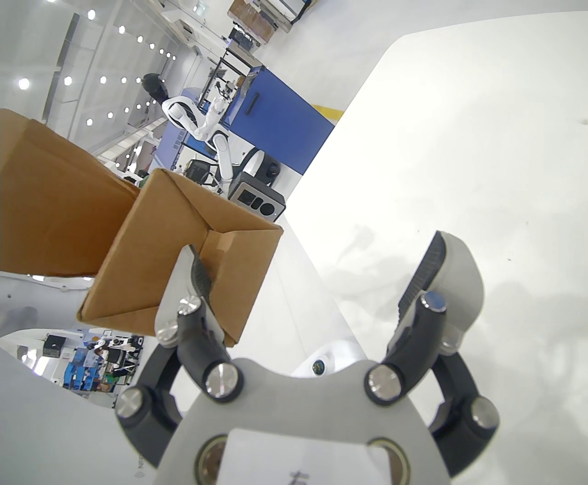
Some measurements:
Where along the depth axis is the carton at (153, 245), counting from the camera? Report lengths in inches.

Somewhere near 4.5 inches.

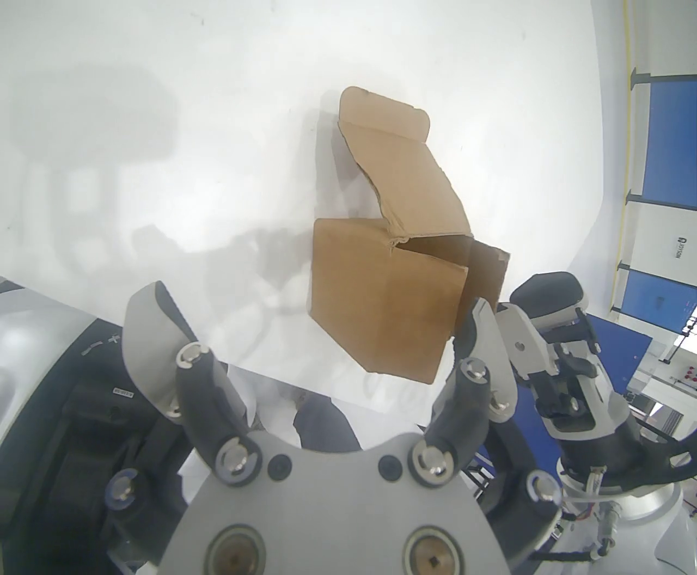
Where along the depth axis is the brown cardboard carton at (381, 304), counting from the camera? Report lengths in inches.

Somewhere near 5.9 inches.

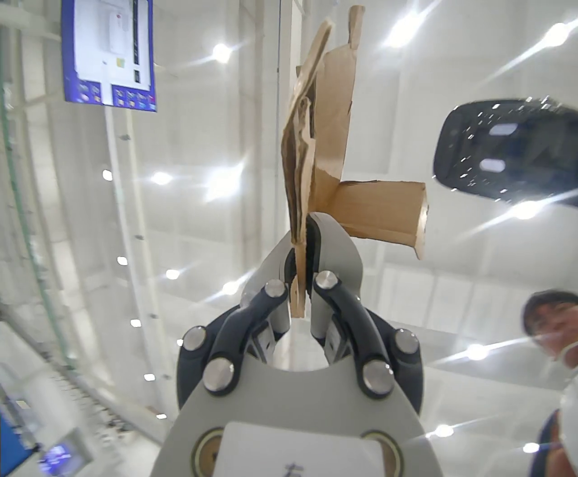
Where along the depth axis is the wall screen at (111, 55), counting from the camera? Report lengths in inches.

Somewhere near 99.1 inches.

